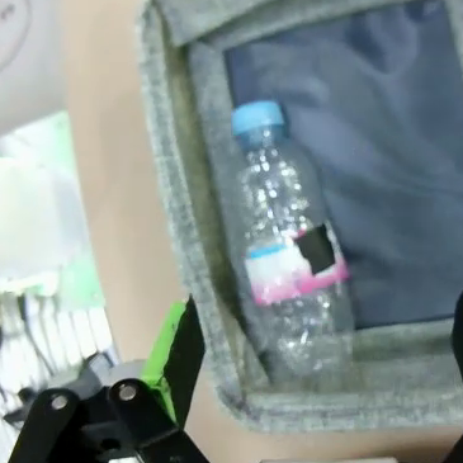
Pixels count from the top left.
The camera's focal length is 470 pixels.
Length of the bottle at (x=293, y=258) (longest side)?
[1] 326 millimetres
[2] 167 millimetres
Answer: 2
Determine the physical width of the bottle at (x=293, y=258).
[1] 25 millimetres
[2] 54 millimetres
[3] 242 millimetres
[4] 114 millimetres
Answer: 2
